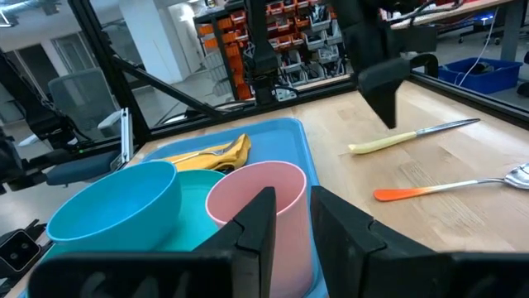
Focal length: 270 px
Q1. What distance along the pointing axis separates the jaws from the yellow napkin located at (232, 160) in cm? Just the number.
A1. 31.4

Q2. how much left or right till im lined up with the shiny metal spoon located at (517, 178)
Report lengths in cm. Just the number. Use signs: + is left.
A2. -25.2

Q3. Lateral offset, tool tip to the handle located at (364, 148) in cm? Just the number. Use signs: + is left.
A3. -14.1

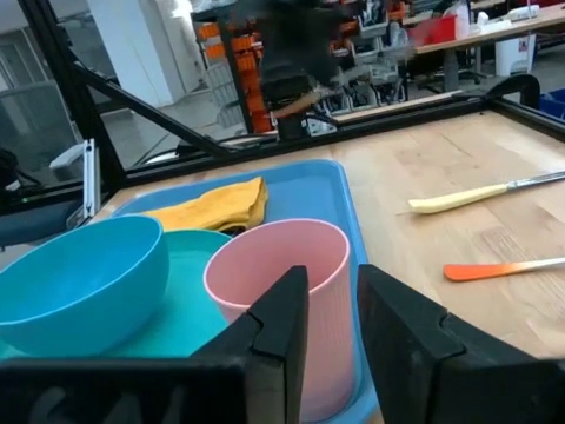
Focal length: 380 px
Q4. What distance along the pointing axis separates the jaws from the pink cup in cm? Just the number.
A4. 12.1

Q5. how much left or right till im lined up with the pink cup
Report lengths in cm. Just the number. Positive means left.
A5. +1.4

Q6. Lateral offset, tool tip to the teal plate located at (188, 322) in cm? Just the number. Positive means left.
A6. +10.1

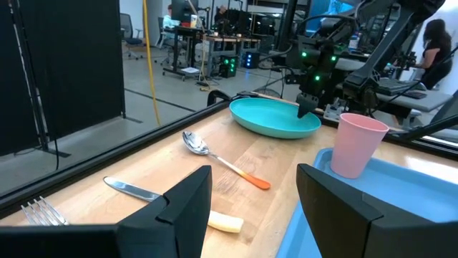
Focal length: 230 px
Q7. What distance along the pointing axis separates the jaws from the cup located at (361, 131) in cm? Just the number.
A7. 27.8

Q8. how much left or right till im lined up with the silver fork
Report lengths in cm. Just the number. Positive means left.
A8. +22.0

Q9. Lateral offset, tool tip to the orange-handled spoon located at (195, 142) in cm? Just the number. Positive means left.
A9. +8.1

